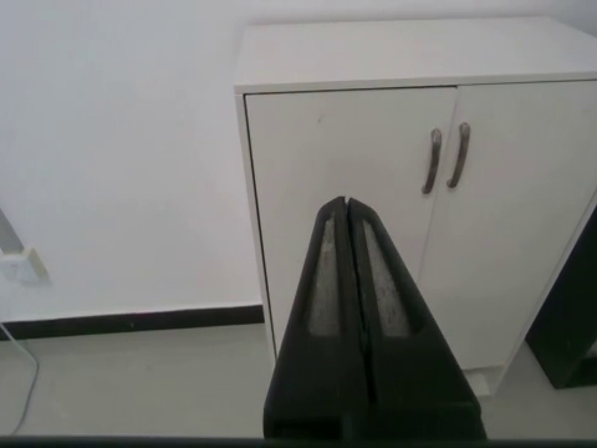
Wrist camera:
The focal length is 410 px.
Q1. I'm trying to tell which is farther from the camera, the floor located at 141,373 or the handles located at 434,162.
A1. The floor.

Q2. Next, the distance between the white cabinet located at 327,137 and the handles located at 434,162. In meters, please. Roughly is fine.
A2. Approximately 0.13 m.

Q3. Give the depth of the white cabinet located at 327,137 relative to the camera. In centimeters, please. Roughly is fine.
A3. Approximately 46 cm.

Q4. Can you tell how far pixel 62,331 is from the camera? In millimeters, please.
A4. Approximately 1033 mm.

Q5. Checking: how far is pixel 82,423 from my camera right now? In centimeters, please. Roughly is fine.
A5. Approximately 89 cm.

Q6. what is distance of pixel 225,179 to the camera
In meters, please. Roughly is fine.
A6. Approximately 0.80 m.

